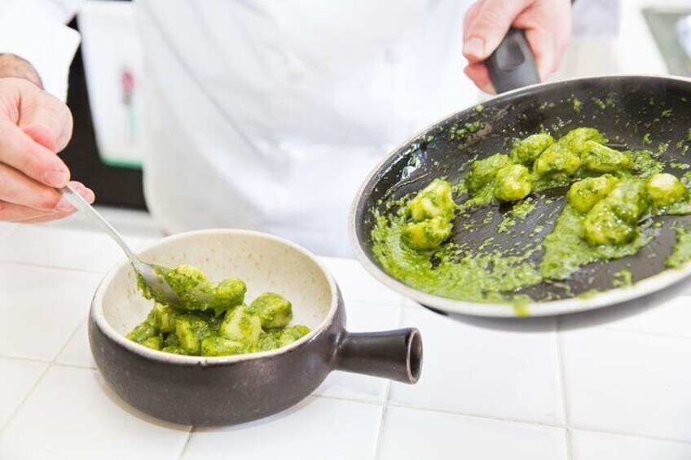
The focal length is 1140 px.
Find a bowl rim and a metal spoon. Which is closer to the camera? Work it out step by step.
Bowl rim: at (209, 361), depth: about 64.6 cm
Metal spoon: at (137, 263), depth: about 72.0 cm
Comparison: 64.6 < 72.0
Answer: bowl rim
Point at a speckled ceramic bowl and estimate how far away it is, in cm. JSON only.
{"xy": [248, 371], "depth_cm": 65.2}
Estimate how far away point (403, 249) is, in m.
0.69
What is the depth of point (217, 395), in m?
0.66
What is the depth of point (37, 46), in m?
0.89
